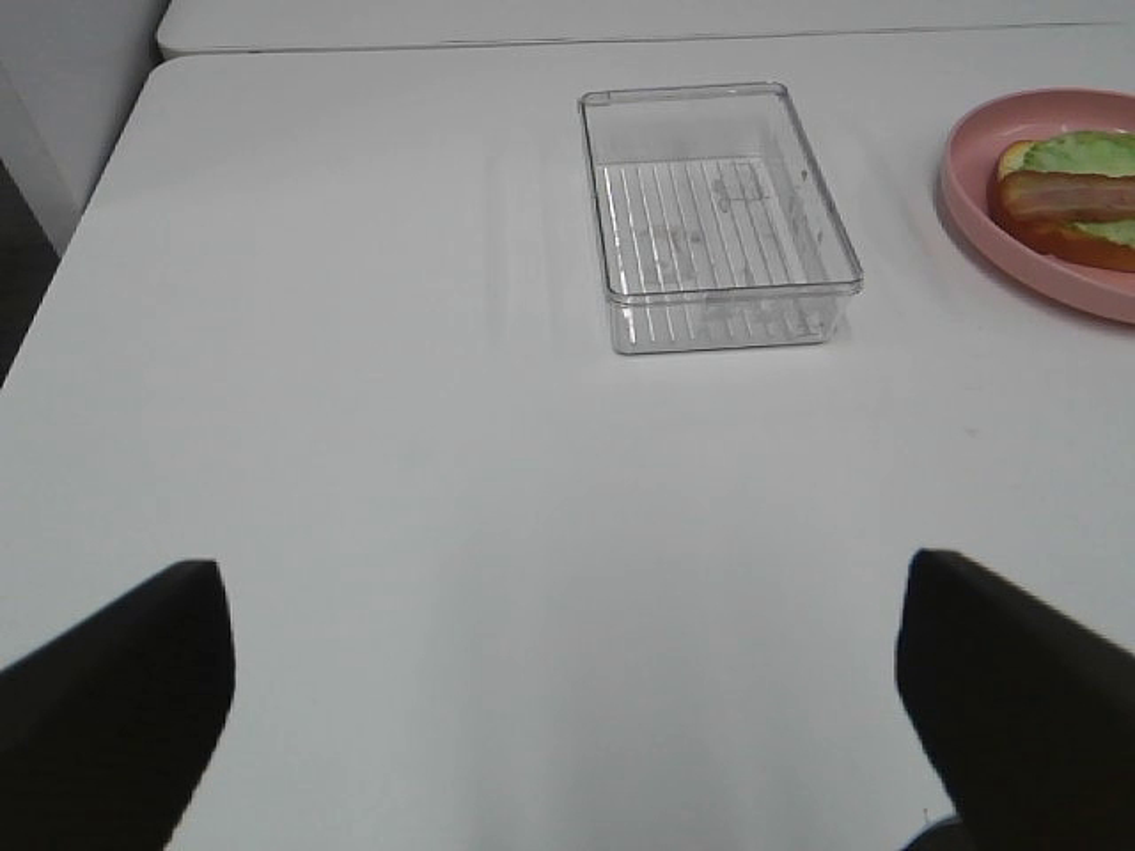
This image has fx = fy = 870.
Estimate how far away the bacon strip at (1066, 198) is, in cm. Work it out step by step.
Real size: about 2.8 cm
Endpoints: (1066, 174), (1066, 220)
Size in the image = 220 - 174 = 46 px
Distance = focal length * real size / size in the image = 870 * 2.8 / 46 = 53.0 cm
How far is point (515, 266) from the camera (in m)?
0.529
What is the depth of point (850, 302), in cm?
50.8
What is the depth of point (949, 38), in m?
0.694
